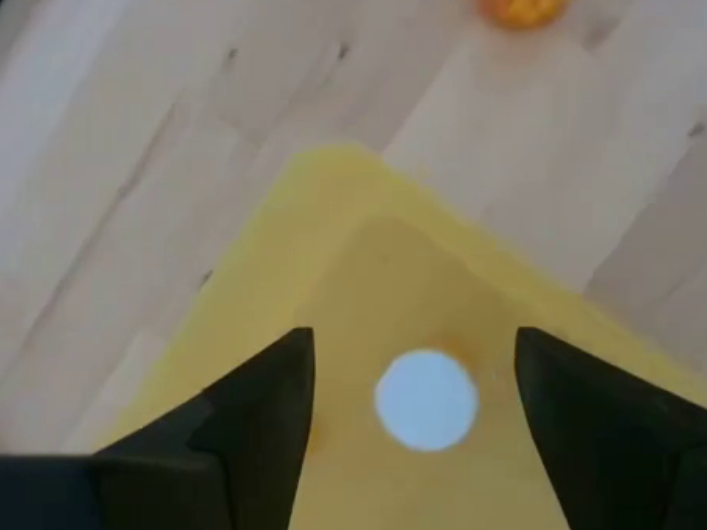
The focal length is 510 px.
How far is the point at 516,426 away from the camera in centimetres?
18.7

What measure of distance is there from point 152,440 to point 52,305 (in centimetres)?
21.1

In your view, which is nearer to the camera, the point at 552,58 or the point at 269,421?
the point at 269,421

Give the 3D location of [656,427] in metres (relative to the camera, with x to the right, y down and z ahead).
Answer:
(0.038, 0.021, 0.062)

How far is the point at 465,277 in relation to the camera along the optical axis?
194 millimetres

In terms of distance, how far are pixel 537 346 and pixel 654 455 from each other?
34mm

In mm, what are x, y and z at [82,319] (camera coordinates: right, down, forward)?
(-124, 25, 235)

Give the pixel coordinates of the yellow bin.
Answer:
(335, 227)

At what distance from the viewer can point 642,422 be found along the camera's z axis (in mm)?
64

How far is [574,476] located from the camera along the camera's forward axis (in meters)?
0.080

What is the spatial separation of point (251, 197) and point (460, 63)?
0.102 meters

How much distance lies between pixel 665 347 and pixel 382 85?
0.146 meters

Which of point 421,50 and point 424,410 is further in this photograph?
point 421,50

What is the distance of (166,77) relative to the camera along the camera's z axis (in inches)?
9.05

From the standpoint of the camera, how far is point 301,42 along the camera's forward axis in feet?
0.705

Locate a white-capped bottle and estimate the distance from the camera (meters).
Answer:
(426, 399), 0.133 meters

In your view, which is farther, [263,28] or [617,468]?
[263,28]

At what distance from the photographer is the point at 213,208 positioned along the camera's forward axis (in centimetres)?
22.1

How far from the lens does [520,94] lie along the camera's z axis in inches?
7.56
